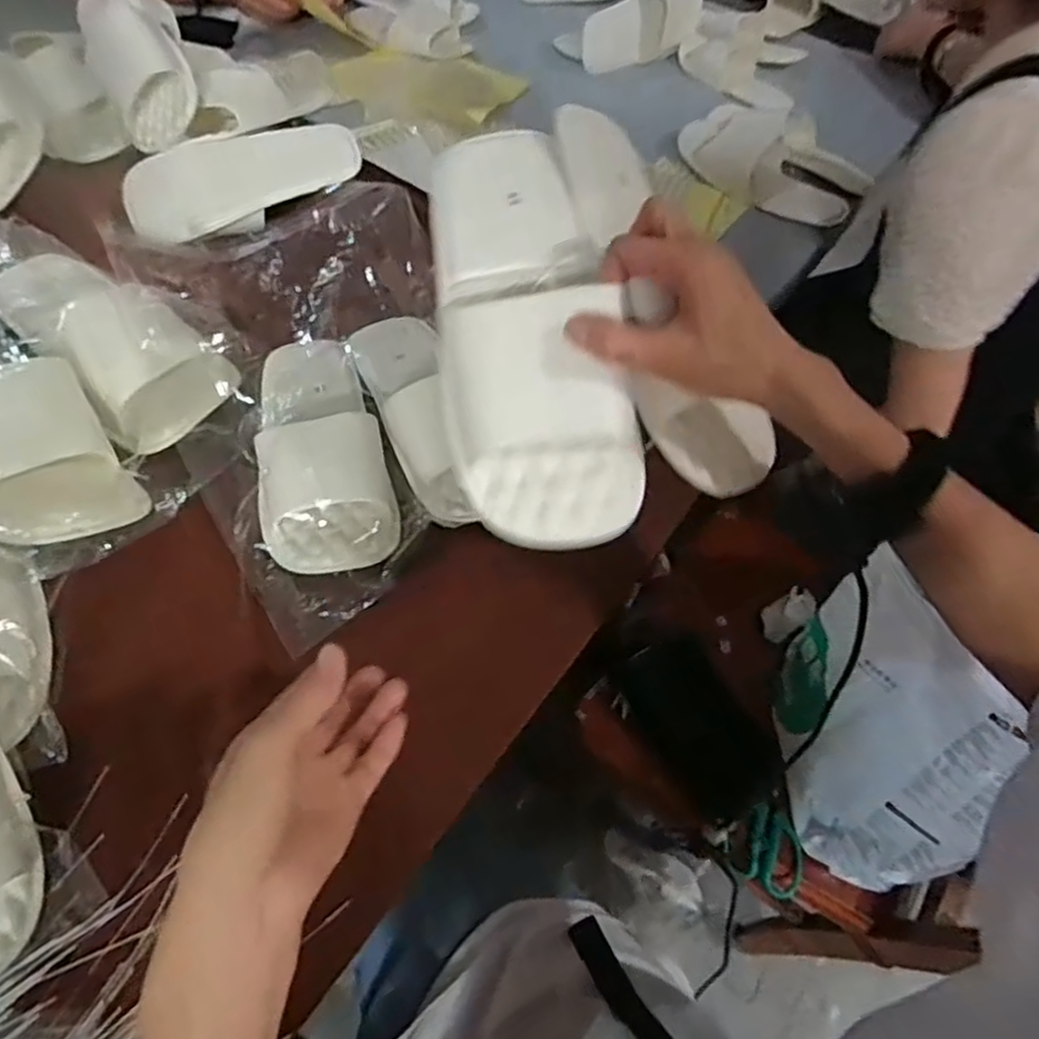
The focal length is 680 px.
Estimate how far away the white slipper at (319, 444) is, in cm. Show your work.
Edge pixels: (307, 341), (341, 573)
Actual size across the view ~ 18.1 cm
Size in the image = sqrt((341 - 307)**2 + (573 - 341)**2) = 234 px
Distance = focal length * actual size / size in the image = 680 * 18.1 / 234 = 52.6 cm
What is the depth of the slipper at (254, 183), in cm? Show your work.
Edge pixels: (124, 211), (354, 137)
Actual size across the view ~ 24.7 cm
Size in the image = sqrt((354 - 124)**2 + (211 - 137)**2) = 242 px
Distance = focal length * actual size / size in the image = 680 * 24.7 / 242 = 69.4 cm
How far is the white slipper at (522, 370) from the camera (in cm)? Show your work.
Edge pixels: (500, 132), (559, 550)
Actual size across the view ~ 24.9 cm
Size in the image = sqrt((559 - 500)**2 + (550 - 132)**2) = 422 px
Distance = focal length * actual size / size in the image = 680 * 24.9 / 422 = 40.1 cm
